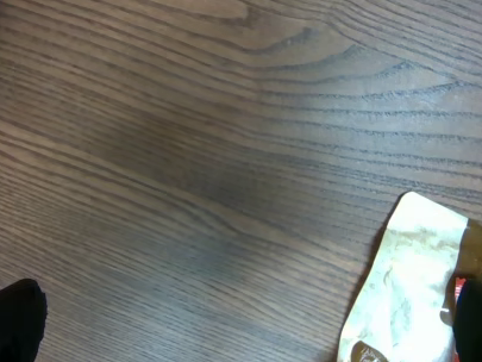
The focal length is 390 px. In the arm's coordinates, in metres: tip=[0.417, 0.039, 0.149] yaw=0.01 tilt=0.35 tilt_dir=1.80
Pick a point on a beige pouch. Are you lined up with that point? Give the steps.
Beige pouch: at (439, 248)
Where the gripper would land: (262, 190)
Error right in the picture ≈ 0.112 m
Error up in the picture ≈ -0.034 m
Picture right, in the arm's axes = (cos(yaw), sin(yaw)) = (cos(0.01), sin(0.01)) = (1.000, 0.010)
Picture up, in the arm's axes = (-sin(yaw), cos(yaw)) = (-0.010, 1.000)
Move = error right * picture right + error up * picture up = 0.112 * (1.000, 0.010) + (-0.034) * (-0.010, 1.000) = (0.112, -0.033) m
New position = tip + move = (0.417, 0.039) + (0.112, -0.033) = (0.529, 0.006) m
Distance to move = sqrt(0.112^2 + (-0.033)^2) = 0.117 m
Lined up (within 0.02 m)? 0.117 >= 0.02, so no
